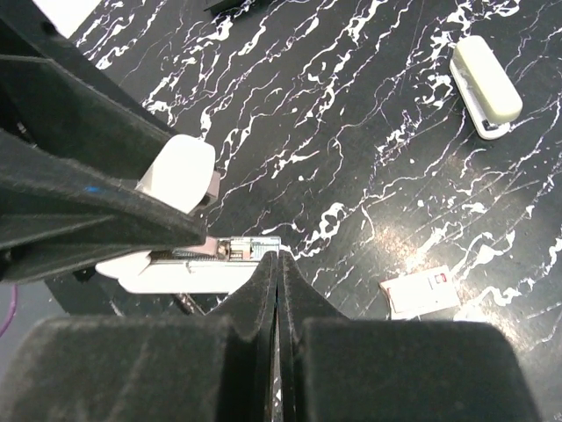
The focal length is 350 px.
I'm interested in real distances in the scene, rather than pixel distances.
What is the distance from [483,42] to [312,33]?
0.204 metres

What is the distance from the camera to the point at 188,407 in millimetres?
28

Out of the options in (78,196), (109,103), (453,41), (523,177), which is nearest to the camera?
(78,196)

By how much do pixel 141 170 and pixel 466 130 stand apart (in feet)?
1.148

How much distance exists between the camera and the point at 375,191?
1.262ft

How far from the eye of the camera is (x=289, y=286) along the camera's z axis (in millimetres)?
103

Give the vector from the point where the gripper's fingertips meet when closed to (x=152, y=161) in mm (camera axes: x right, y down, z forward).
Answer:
(-56, -43, 4)

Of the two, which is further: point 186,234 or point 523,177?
point 523,177

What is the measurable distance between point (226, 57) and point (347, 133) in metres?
0.207

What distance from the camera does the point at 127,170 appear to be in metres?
0.158

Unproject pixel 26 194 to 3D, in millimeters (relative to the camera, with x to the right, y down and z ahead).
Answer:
(-83, -6, 111)

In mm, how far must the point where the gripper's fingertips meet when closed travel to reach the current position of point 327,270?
241

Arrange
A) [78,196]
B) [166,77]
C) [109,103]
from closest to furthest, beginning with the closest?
1. [78,196]
2. [109,103]
3. [166,77]

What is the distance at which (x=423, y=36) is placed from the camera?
0.409 meters

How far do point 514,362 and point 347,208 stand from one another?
1.188 ft

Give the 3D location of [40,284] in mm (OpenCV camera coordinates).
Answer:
(-338, 98, 478)

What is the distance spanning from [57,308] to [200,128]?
31.1 centimetres

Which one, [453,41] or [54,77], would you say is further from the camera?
[453,41]

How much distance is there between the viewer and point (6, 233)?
0.386 feet

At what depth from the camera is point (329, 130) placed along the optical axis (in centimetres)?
41.4

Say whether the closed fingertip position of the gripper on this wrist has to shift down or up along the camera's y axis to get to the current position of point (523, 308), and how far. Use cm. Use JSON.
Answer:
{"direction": "down", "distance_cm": 6.9}

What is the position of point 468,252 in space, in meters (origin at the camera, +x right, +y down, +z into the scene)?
(0.190, 0.039, 0.347)

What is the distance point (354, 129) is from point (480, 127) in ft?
0.438

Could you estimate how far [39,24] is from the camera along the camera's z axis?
11.7cm

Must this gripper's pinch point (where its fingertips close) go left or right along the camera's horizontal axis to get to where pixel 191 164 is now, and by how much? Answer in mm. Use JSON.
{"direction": "left", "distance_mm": 33}

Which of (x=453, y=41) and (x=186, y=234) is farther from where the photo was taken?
(x=453, y=41)

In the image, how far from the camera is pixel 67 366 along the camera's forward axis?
31 mm
